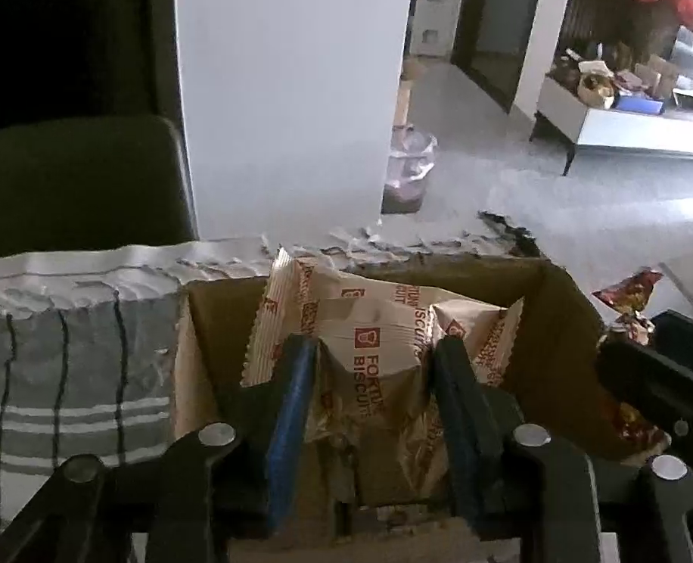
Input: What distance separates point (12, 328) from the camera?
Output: Approx. 14.7 inches.
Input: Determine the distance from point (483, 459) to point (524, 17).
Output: Approx. 113.8 inches.
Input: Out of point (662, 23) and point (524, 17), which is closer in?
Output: Point (662, 23).
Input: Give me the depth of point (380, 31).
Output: Approx. 42.1 inches.
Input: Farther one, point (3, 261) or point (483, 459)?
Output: Point (3, 261).
